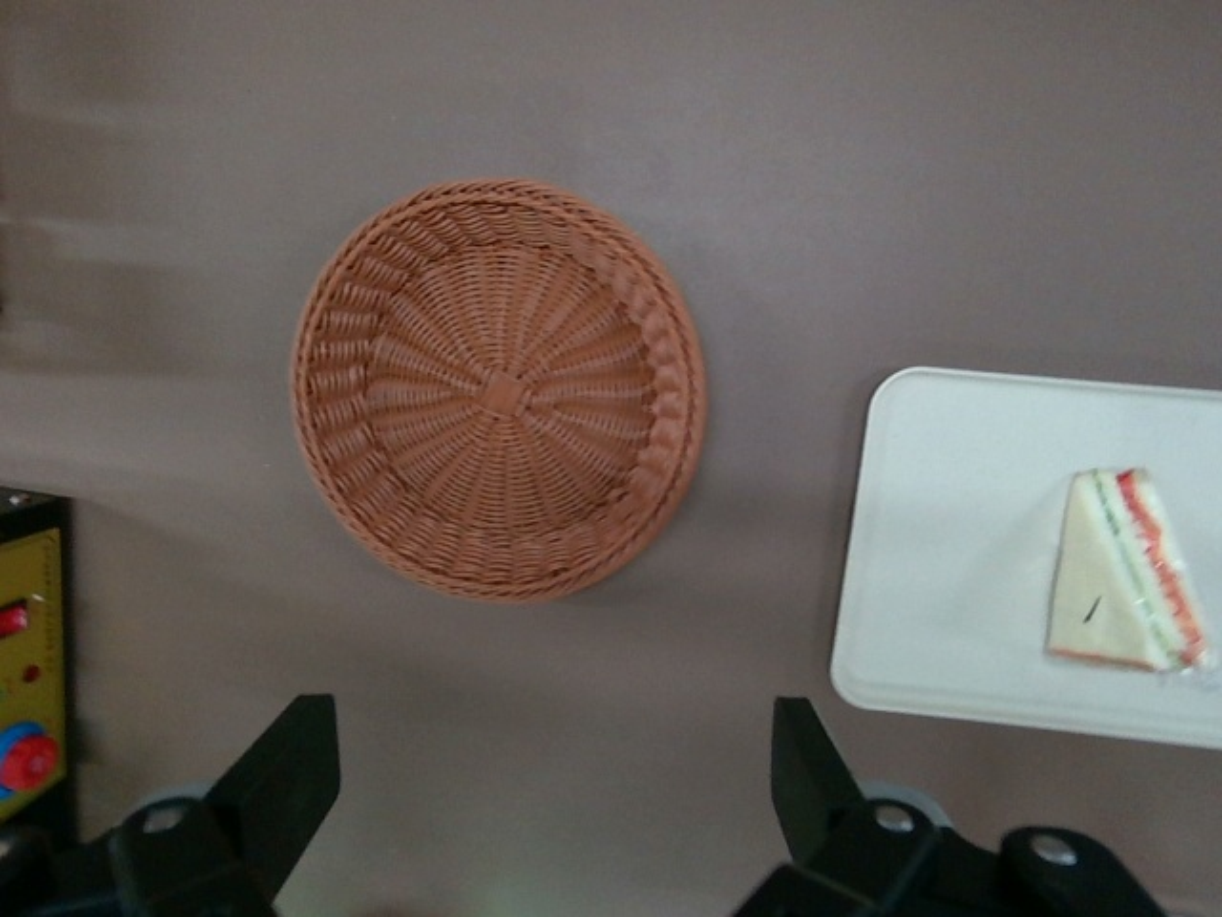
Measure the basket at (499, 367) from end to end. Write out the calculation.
Real size ≈ 28.9 cm
Endpoints: (499, 180), (499, 598)
Size in the image = 598 - 180 = 418 px
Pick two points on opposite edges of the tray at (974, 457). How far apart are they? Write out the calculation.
Real size ≈ 26.8 cm
Endpoints: (1025, 724), (1054, 380)
Size in the image = √((1054 - 1025)² + (724 - 380)²) = 345 px
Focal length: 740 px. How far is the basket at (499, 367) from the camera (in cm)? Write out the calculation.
Depth = focal length × real size / size in the image = 740 × 28.9 / 418 = 51.2 cm
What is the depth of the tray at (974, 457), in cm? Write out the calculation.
Depth = focal length × real size / size in the image = 740 × 26.8 / 345 = 57.5 cm
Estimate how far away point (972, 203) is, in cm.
51.3
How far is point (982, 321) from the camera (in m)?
0.527
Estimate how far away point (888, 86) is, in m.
0.504
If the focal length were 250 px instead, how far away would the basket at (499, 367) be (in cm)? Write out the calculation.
Depth = focal length × real size / size in the image = 250 × 28.9 / 418 = 17.3 cm
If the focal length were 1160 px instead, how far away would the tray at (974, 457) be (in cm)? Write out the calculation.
Depth = focal length × real size / size in the image = 1160 × 26.8 / 345 = 90.1 cm
